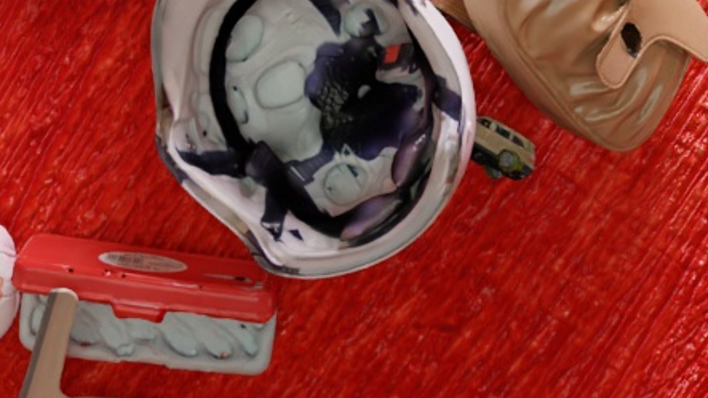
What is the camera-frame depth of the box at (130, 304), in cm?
113.1
